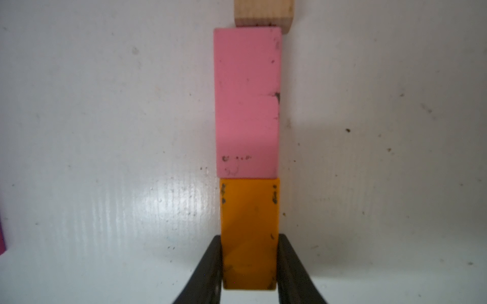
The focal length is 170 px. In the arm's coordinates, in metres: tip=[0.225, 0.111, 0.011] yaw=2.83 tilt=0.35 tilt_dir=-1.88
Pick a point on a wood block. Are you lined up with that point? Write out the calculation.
Wood block: pixel (254, 13)
Where the gripper would land: (247, 246)
Gap right in the picture: about 0.002 m
Gap up in the picture: about 0.107 m
Picture right, in the arm's axes = (cos(yaw), sin(yaw)) = (cos(2.83), sin(2.83)) = (-0.952, 0.307)
Picture up, in the arm's axes = (-sin(yaw), cos(yaw)) = (-0.307, -0.952)
Move = gap right * picture right + gap up * picture up = 0.002 * (-0.952, 0.307) + 0.107 * (-0.307, -0.952) = (-0.035, -0.101) m
Target = tip + move = (0.225, 0.111) + (-0.035, -0.101) = (0.190, 0.010) m
Length of the move = sqrt((-0.035)^2 + (-0.101)^2) = 0.107 m
Lined up (within 0.02 m)? 0.107 >= 0.02, so no
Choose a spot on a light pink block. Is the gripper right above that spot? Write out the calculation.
Light pink block: pixel (247, 48)
Where the gripper would land: (247, 246)
Gap right in the picture: about 0.000 m
Gap up in the picture: about 0.094 m
Picture right, in the arm's axes = (cos(yaw), sin(yaw)) = (cos(2.83), sin(2.83)) = (-0.952, 0.307)
Picture up, in the arm's axes = (-sin(yaw), cos(yaw)) = (-0.307, -0.952)
Move = gap right * picture right + gap up * picture up = 0.000 * (-0.952, 0.307) + 0.094 * (-0.307, -0.952) = (-0.029, -0.089) m
Target = tip + move = (0.225, 0.111) + (-0.029, -0.089) = (0.196, 0.022) m
Length of the move = sqrt((-0.029)^2 + (-0.089)^2) = 0.094 m
Lined up (within 0.02 m)? 0.094 >= 0.02, so no
